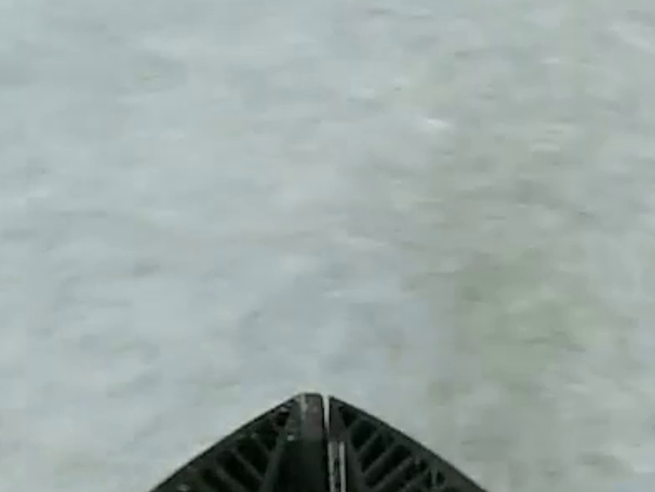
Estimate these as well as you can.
**What's the depth to the grey felt-like table cover at (542, 169)? Round it.**
Approx. 37 cm.

**Can you see whether the surface at (508, 111) or the surface at (371, 365) is farther from the camera?**
The surface at (508, 111).

**What depth would a depth sensor at the camera report for the surface at (69, 42)? Round it.**
Approx. 37 cm.

**Of the surface at (495, 363) and the surface at (345, 29), which one is farther from the camera?**
The surface at (345, 29).

**How far is the surface at (498, 215) from me, looking through this camera? Round it.**
Approx. 36 cm.

**What distance separates the surface at (22, 261) from the camera? Round it.**
Approx. 33 cm.

